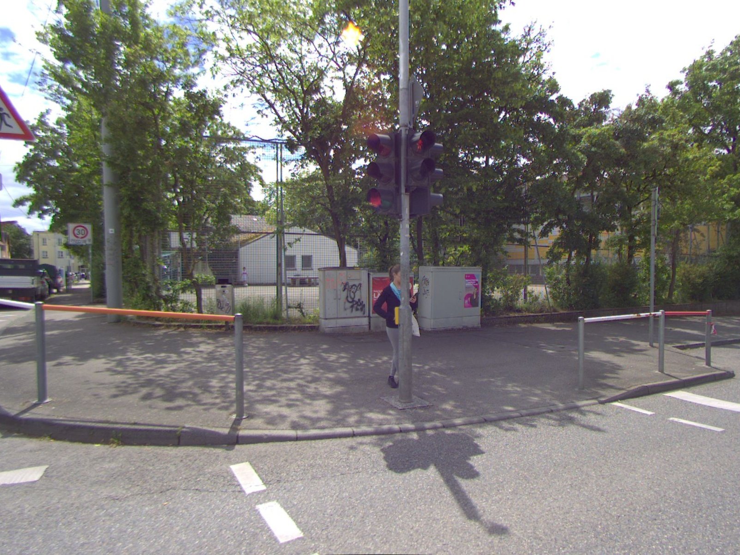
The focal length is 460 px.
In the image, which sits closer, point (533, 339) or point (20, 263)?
point (533, 339)

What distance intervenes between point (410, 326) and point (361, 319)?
4558 mm

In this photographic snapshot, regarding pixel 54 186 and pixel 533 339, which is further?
pixel 54 186

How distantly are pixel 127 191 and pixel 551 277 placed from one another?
42.5 feet

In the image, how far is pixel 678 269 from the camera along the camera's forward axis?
1973 cm

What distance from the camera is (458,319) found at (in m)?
11.6

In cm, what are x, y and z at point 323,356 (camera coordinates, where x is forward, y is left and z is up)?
(727, 75, -122)

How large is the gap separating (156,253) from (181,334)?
271 centimetres

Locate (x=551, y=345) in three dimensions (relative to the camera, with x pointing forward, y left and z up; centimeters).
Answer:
(877, -355, -127)

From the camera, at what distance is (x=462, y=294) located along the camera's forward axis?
1158 cm

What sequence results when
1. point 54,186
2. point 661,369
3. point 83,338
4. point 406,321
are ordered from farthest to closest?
point 54,186 > point 83,338 > point 661,369 > point 406,321

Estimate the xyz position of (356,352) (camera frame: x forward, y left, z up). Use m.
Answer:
(7.61, 0.22, -1.20)

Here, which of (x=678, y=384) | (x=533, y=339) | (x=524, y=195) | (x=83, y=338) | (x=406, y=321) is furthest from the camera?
(x=524, y=195)

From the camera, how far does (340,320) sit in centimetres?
1027

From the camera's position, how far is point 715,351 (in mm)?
9486

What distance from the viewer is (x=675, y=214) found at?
18764 mm

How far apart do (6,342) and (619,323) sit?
47.4 ft

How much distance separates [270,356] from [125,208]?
6422 mm

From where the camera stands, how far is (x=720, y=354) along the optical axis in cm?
927

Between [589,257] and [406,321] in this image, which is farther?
[589,257]

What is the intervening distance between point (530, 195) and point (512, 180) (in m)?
0.66

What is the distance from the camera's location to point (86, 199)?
21.0 metres

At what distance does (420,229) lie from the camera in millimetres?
12557
